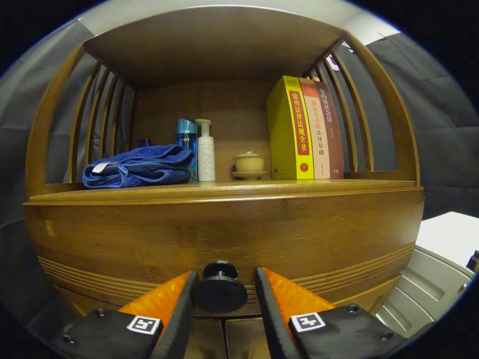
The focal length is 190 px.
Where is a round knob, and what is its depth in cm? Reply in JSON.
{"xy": [218, 292], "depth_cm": 12.3}
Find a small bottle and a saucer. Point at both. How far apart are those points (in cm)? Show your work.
Small bottle: at (185, 125), depth: about 42.1 cm
Saucer: at (246, 175), depth: about 43.8 cm
Gap across the image: about 20.8 cm
Depth gap = 43.8 - 42.1 = 1.7 cm
Total distance = sqrt(gap across the image^2 + depth gap^2) = sqrt(20.8^2 + 1.7^2) = 20.9 cm
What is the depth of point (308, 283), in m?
0.158
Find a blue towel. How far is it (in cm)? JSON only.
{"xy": [152, 165], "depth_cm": 25.6}
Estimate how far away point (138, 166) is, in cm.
24.7
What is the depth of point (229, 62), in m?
0.384
